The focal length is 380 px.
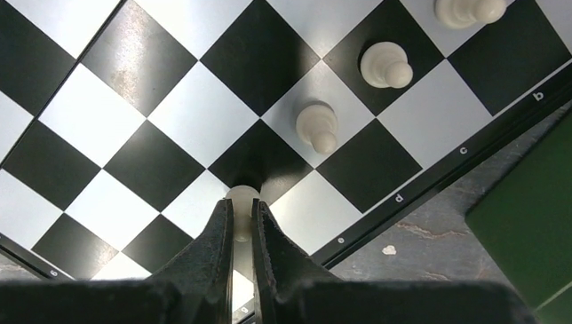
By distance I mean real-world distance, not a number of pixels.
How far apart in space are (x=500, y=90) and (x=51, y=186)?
18.5 cm

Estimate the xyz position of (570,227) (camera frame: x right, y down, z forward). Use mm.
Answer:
(100, 23, 145)

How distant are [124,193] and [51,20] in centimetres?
7.3

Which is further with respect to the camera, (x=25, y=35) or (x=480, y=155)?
(x=480, y=155)

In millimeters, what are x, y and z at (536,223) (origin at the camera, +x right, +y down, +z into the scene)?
(96, 24, 157)

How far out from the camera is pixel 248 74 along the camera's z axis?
0.462ft

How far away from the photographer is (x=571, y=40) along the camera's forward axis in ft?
0.470

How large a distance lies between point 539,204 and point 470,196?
32 mm

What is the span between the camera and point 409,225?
0.641 ft

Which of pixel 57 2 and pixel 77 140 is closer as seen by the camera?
pixel 57 2

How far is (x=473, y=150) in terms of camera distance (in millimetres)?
160

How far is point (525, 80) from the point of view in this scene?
14.9 centimetres

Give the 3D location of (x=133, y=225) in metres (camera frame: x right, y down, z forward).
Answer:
(-0.070, 0.029, 0.168)

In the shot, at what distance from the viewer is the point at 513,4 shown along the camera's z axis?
13.6 centimetres

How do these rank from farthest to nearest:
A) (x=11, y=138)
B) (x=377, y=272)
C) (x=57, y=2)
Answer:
(x=377, y=272) → (x=11, y=138) → (x=57, y=2)

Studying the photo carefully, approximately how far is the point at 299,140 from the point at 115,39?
0.078 m

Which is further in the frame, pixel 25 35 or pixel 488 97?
pixel 488 97

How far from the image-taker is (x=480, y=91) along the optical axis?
0.490ft

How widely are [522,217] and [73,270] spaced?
0.203 meters

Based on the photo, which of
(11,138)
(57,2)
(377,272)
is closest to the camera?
(57,2)

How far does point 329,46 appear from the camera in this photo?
0.454 feet

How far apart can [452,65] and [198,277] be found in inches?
4.67

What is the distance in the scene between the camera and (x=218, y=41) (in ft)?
0.442
